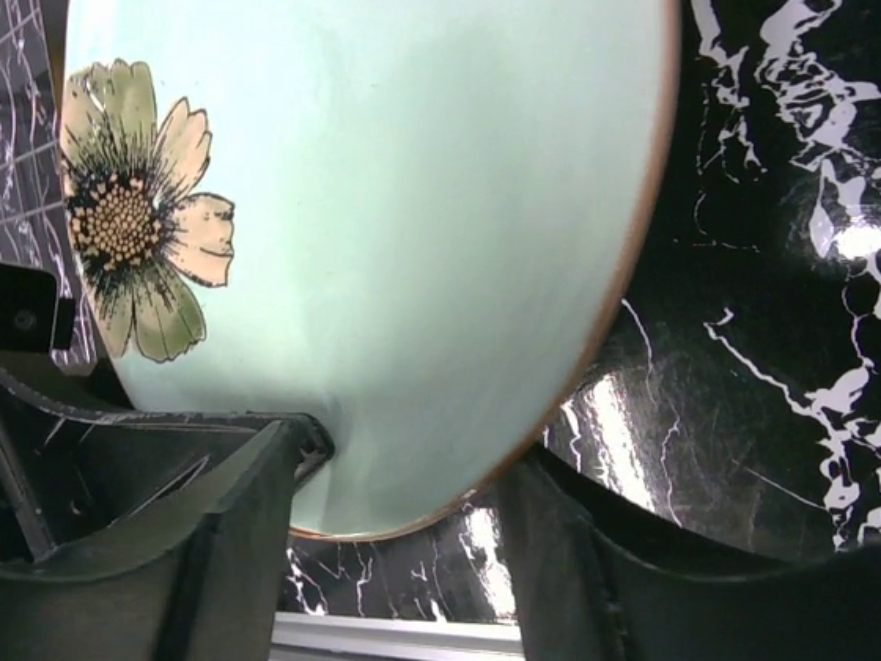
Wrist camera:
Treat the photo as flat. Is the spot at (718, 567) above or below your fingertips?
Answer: Below.
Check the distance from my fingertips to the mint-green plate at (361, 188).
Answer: About 0.059 meters.
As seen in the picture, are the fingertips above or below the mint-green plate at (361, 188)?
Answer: Below.
